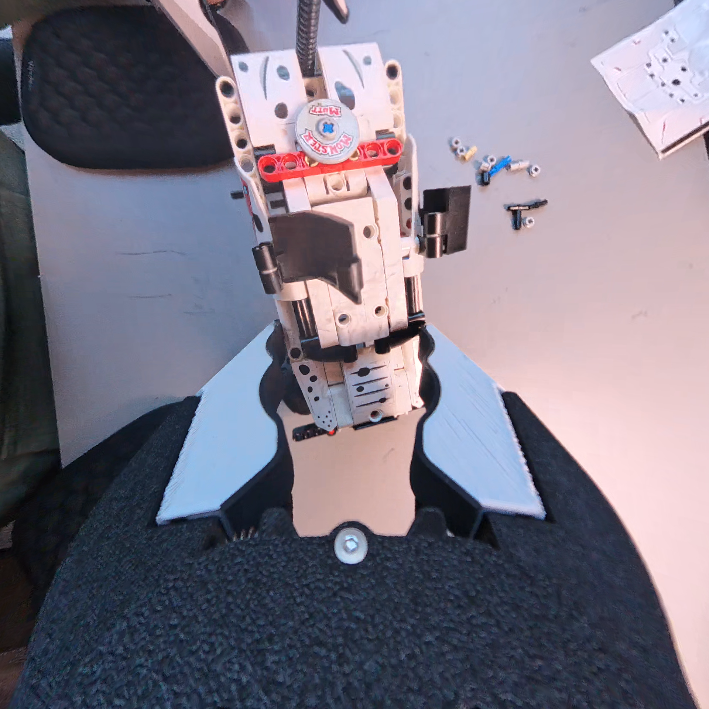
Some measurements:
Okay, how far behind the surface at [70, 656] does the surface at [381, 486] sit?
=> 20 cm
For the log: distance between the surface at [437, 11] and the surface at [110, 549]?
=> 41 cm
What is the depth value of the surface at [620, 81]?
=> 26 cm
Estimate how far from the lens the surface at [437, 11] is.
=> 26 cm
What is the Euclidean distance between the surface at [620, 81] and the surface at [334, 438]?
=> 40 cm
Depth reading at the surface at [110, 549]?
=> 5 cm
